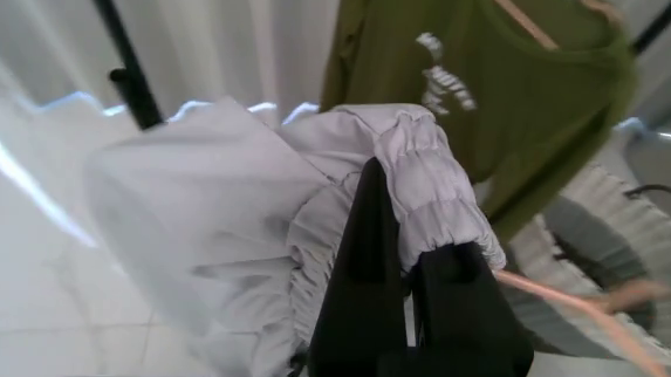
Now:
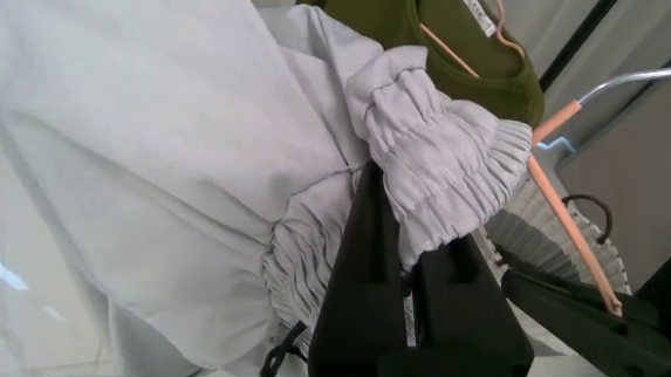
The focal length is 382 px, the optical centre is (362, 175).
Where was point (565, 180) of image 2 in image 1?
[636, 169]
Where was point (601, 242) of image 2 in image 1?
out of view
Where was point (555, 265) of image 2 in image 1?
[620, 260]
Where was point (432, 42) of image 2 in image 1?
[500, 9]
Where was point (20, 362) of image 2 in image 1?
[86, 317]
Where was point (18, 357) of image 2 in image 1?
[84, 313]
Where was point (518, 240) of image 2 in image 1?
[578, 230]
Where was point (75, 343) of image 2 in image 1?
[132, 305]
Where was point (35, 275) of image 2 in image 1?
[97, 239]
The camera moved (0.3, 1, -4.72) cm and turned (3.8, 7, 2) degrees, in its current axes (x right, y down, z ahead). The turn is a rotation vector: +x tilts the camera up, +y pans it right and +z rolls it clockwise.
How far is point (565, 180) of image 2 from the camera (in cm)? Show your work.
Match in image 1: (636, 169)
Lens distortion: small
With the camera's turn undone = (636, 169) rotated by (-3.8, -7, -2) degrees = (571, 186)
Disparity in x = 571 - 565 = 6 px, too small to triangulate
Depth ≈ 177.3 cm
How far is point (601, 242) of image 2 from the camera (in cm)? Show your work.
Match in image 1: out of view, so can't triangulate
Depth ≈ 96.7 cm
